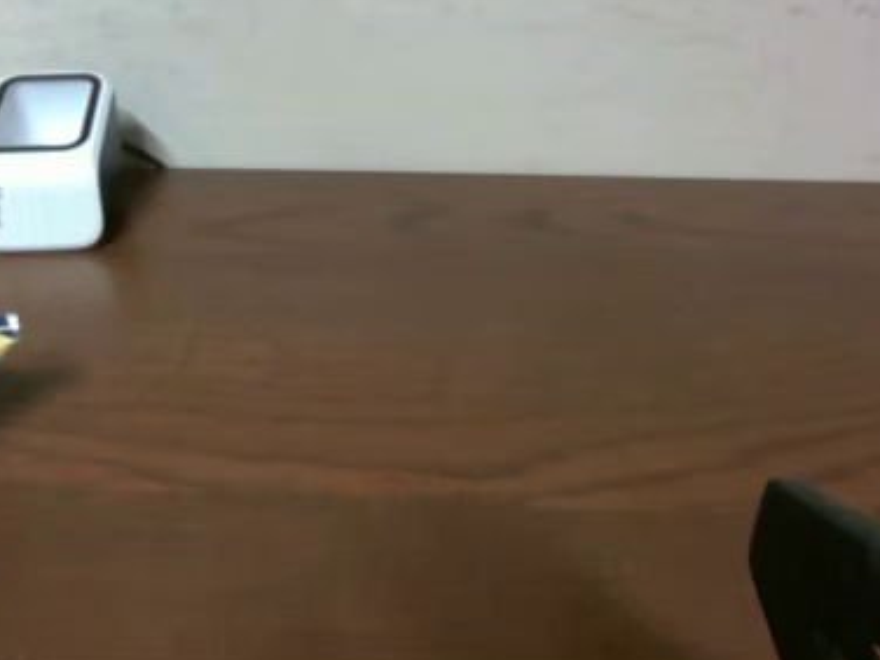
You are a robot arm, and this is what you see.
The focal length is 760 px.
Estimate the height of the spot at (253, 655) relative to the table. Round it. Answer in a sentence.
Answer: It's 0 cm up.
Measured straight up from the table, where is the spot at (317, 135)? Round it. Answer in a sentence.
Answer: Its height is 3 cm.
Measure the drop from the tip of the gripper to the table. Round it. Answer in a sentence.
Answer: The tips are 16 cm up.
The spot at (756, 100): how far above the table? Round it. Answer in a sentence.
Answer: It's 6 cm up.
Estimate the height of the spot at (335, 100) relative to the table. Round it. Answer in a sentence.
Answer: Its height is 5 cm.
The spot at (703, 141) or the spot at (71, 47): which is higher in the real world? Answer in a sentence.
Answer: It's the spot at (71, 47).
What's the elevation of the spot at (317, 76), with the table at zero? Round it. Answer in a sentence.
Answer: It's 7 cm up.
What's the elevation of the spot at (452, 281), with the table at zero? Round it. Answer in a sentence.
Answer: It's 0 cm up.
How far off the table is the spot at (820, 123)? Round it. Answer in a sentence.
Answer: Its height is 4 cm.
